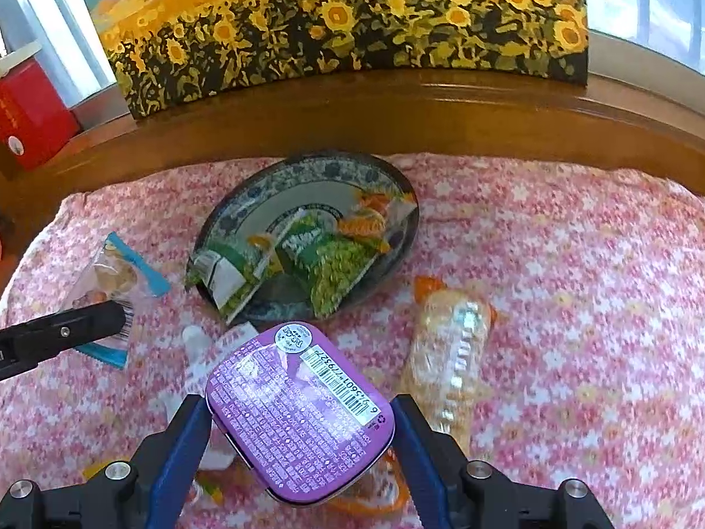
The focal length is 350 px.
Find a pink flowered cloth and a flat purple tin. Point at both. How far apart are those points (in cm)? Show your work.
Pink flowered cloth: pixel (588, 326), depth: about 16.4 cm
Flat purple tin: pixel (300, 411), depth: about 10.5 cm
Offset in the image plane: about 17.7 cm
Depth offset = 16.4 - 10.5 = 5.9 cm
Distance = sqrt(offset in the image plane^2 + depth offset^2) = sqrt(17.7^2 + 5.9^2) = 18.7 cm
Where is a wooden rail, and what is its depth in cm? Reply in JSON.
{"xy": [472, 107], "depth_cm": 21.6}
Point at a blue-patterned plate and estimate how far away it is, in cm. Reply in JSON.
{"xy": [243, 204], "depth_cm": 30.4}
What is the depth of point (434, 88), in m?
0.22
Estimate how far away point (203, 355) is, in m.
0.19
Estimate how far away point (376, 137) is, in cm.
26.7
